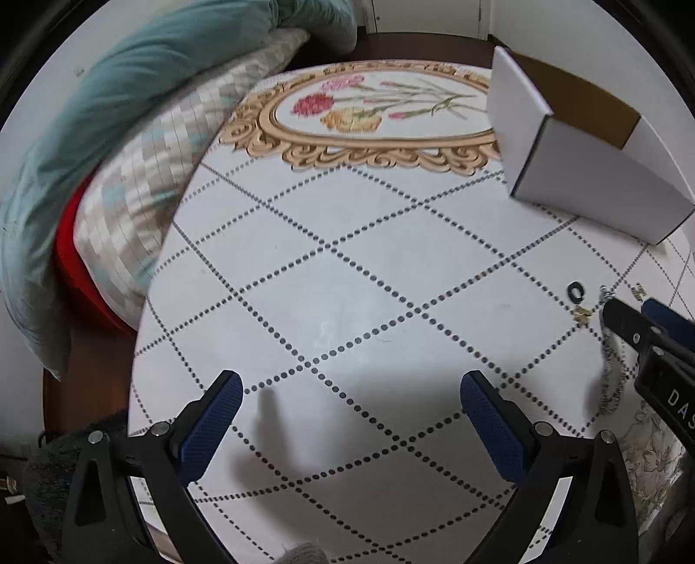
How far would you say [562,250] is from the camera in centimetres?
13.0

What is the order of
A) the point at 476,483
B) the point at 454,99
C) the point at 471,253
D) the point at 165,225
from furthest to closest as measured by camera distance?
1. the point at 165,225
2. the point at 454,99
3. the point at 471,253
4. the point at 476,483

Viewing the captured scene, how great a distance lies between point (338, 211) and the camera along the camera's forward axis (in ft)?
0.528

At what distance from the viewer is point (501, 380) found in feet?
0.376

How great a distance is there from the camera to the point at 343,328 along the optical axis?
13.6 cm

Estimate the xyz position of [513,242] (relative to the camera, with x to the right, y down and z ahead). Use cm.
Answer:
(9.8, -3.1, 13.7)

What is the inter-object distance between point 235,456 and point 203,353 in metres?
0.064

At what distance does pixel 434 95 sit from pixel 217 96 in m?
0.277

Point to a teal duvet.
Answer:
(109, 109)

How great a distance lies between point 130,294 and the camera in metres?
0.202

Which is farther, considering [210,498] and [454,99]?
[454,99]

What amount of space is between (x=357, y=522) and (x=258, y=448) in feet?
0.218

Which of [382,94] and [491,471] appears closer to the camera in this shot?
[491,471]

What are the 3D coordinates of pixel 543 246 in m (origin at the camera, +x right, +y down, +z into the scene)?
(0.120, -0.030, 0.133)

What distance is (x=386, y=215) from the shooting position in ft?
0.507

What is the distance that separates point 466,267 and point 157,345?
0.206 m

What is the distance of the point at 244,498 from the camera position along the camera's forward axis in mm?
110

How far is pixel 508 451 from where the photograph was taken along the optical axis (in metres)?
0.062

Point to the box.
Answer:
(578,174)
